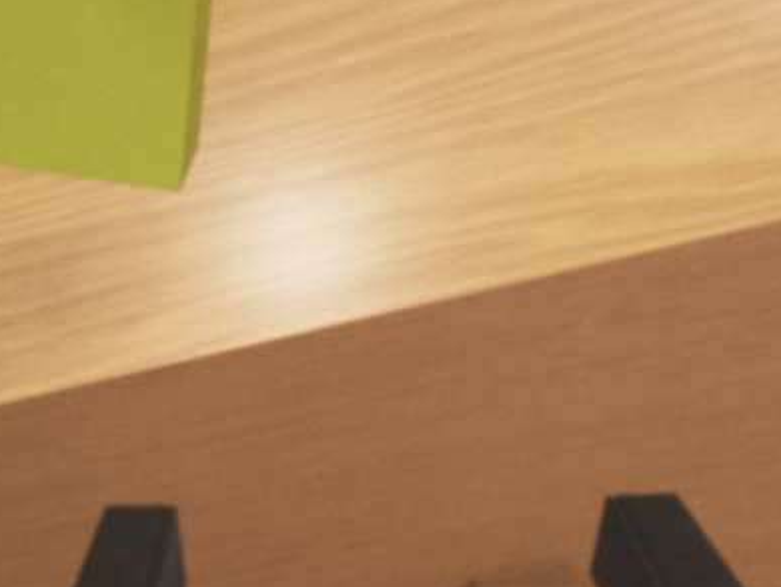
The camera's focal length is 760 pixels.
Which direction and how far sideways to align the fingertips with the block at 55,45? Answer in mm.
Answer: That's 67mm to the left.
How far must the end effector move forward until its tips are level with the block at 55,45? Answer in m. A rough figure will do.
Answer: Roughly 0.10m ahead of the tips.
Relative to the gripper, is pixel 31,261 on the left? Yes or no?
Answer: yes
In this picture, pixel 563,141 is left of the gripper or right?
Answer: It's right for pixel 563,141.
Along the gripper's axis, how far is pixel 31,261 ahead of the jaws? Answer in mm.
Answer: 138mm.
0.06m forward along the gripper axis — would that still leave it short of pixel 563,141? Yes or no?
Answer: yes
